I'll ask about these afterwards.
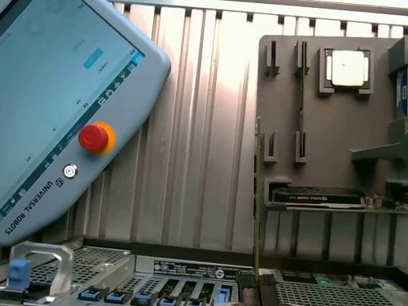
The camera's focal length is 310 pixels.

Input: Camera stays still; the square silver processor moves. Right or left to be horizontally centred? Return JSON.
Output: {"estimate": "left"}
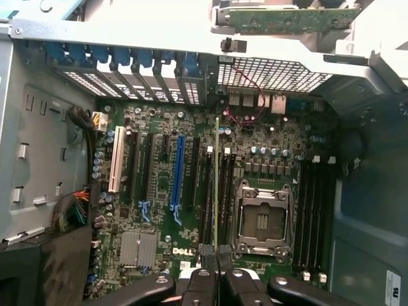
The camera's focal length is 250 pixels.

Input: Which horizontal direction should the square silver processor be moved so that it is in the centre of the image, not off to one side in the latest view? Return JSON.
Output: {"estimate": "right"}
